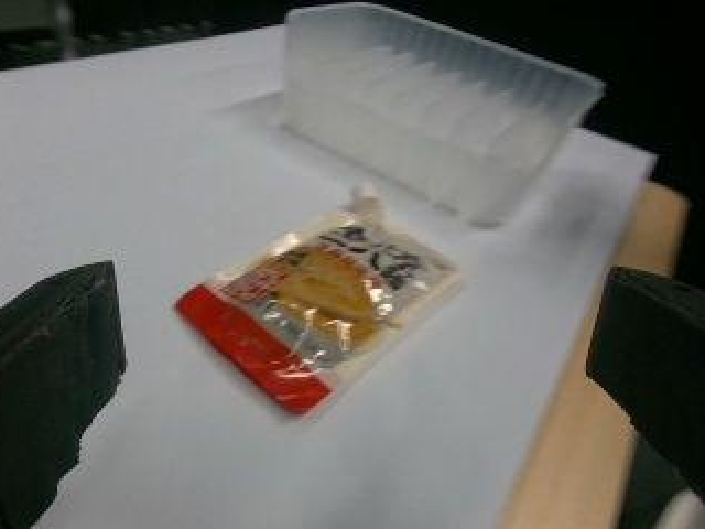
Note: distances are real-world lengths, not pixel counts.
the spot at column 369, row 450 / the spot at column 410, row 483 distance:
2.1 centimeters
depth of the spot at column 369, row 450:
20.5 centimeters
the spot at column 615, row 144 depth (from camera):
56.5 centimeters
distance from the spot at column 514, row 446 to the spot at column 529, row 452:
2.7 centimeters
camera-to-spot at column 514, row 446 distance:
22.5 centimeters
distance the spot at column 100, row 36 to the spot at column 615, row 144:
232.8 centimeters
